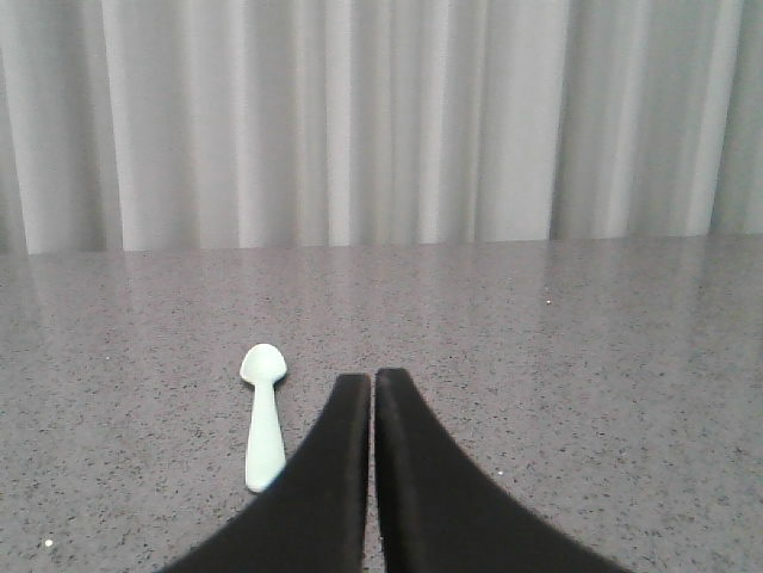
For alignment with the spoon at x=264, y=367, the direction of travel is left.
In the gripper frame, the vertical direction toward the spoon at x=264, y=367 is down.
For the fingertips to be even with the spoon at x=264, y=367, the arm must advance 0.261 m.
